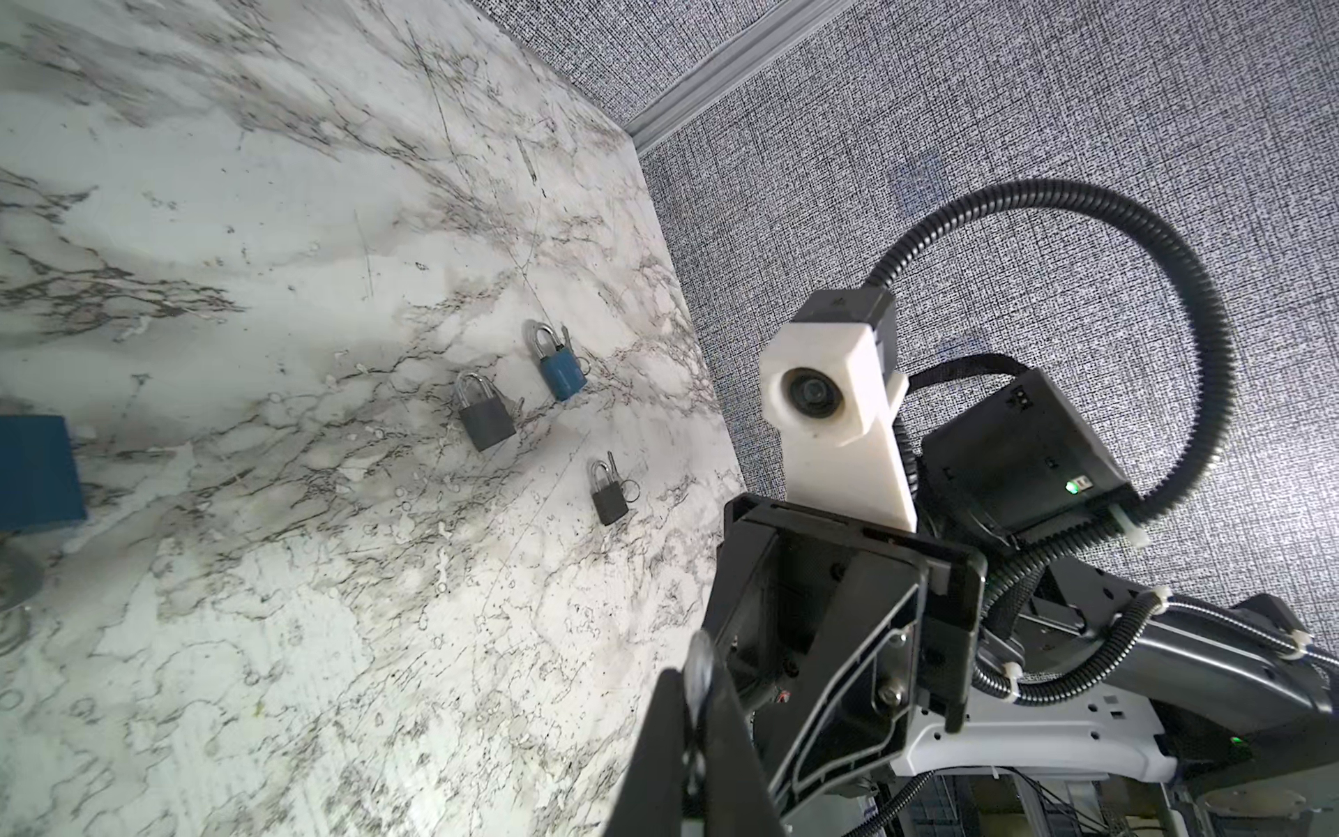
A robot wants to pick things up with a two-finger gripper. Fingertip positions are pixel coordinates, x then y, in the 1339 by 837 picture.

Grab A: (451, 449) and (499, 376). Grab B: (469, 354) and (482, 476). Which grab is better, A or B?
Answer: B

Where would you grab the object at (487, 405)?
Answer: [[448, 359], [504, 458]]

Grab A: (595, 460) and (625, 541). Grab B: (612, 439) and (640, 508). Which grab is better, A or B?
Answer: A

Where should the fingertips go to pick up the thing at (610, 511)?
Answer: [[596, 474], [621, 531]]

